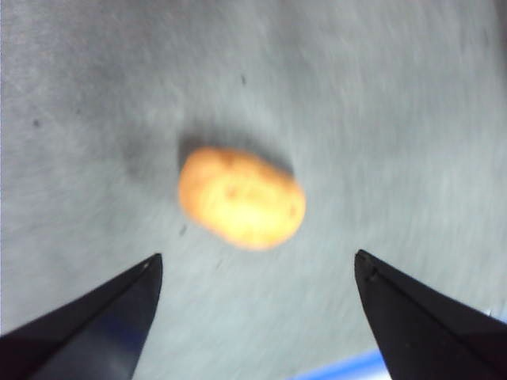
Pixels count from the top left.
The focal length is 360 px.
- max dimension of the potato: 9 cm
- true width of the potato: 6 cm
